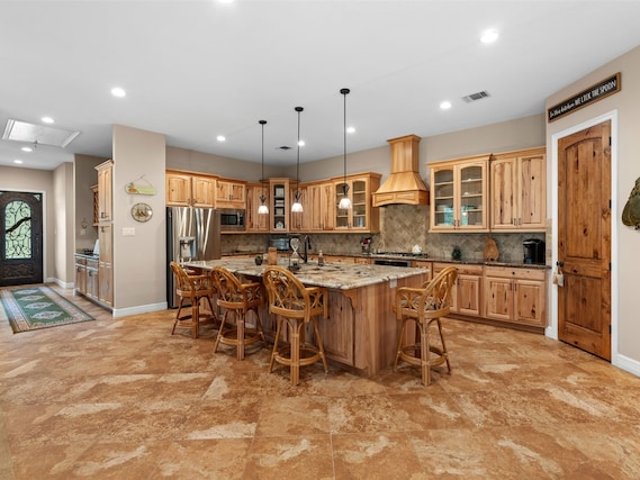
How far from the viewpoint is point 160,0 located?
8.42 feet

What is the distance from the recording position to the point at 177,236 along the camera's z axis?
5912mm

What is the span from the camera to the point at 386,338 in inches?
129

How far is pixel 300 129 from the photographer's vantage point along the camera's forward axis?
5.61 m

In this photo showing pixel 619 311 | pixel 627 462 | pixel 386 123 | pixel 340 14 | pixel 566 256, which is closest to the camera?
pixel 627 462

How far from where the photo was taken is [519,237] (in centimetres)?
504

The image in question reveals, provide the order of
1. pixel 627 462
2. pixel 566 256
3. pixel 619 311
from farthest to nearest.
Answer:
pixel 566 256, pixel 619 311, pixel 627 462

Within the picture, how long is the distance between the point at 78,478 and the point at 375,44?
3690 millimetres

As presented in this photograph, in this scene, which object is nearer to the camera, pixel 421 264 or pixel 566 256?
pixel 566 256

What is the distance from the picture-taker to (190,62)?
3.47 meters

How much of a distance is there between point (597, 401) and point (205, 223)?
225 inches

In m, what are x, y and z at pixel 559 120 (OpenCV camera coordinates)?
(2.82, -1.40, 4.01)

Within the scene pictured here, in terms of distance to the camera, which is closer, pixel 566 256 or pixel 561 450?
pixel 561 450

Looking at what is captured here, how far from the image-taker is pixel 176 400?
2740 mm

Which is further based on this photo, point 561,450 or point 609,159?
point 609,159

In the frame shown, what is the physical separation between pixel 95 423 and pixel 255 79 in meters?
3.40

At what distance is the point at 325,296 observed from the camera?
10.2ft

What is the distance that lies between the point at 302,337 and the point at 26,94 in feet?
14.3

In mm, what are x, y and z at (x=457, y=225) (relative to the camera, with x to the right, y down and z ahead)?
(2106, -225, 5271)

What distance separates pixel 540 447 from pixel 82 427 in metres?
2.93

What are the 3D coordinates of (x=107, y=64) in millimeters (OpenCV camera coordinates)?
(-2082, -1724, 3514)

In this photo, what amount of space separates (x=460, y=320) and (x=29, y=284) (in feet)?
32.5

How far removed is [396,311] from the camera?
306 centimetres
